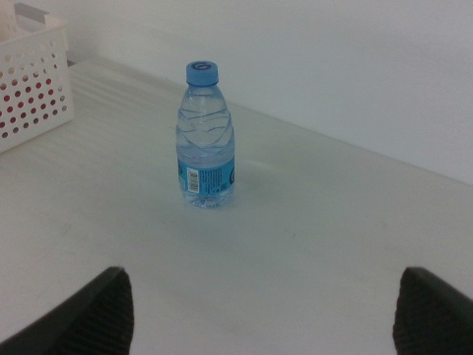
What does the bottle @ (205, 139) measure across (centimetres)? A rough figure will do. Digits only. 6
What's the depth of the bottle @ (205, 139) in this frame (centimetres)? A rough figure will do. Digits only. 46
